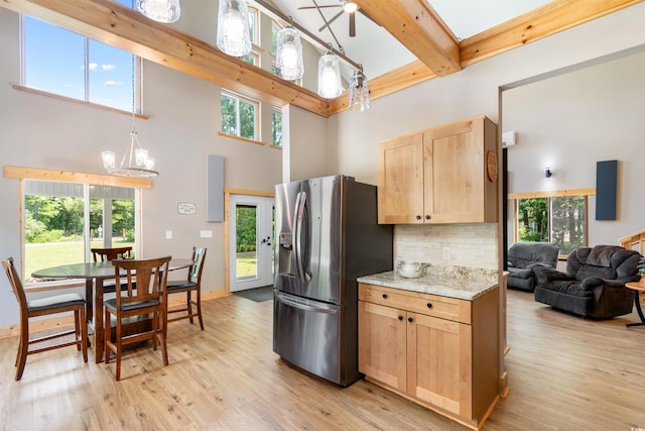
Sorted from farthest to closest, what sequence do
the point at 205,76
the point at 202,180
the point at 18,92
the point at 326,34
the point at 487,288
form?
the point at 326,34 > the point at 202,180 > the point at 18,92 > the point at 205,76 > the point at 487,288

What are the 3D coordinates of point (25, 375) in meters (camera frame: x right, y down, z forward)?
(-2.63, 1.42, 2.59)

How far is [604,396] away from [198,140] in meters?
5.89

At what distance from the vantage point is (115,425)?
199 cm

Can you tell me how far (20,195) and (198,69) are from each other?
3.06 metres

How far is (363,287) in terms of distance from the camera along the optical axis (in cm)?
246

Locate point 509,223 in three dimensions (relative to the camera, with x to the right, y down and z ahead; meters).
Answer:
(4.81, 0.21, 7.52)

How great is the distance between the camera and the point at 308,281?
2.58 m

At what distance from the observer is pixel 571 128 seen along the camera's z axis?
641 cm

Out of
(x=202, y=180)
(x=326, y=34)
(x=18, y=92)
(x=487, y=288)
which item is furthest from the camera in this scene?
(x=326, y=34)

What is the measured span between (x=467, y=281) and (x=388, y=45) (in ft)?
16.9

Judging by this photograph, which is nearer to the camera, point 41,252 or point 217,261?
point 41,252

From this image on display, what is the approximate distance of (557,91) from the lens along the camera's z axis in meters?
6.59

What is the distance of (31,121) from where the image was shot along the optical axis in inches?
143

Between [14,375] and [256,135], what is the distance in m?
4.83

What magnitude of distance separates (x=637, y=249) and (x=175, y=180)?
328 inches

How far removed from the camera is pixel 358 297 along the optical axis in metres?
2.49

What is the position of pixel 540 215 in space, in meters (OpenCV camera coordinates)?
(5.34, 0.00, 7.16)

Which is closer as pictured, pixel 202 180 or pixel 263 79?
pixel 263 79

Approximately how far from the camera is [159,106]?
4.66m

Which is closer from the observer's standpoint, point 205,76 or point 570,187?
point 205,76

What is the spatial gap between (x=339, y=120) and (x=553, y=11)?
6.68ft

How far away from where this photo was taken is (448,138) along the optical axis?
2.23 m
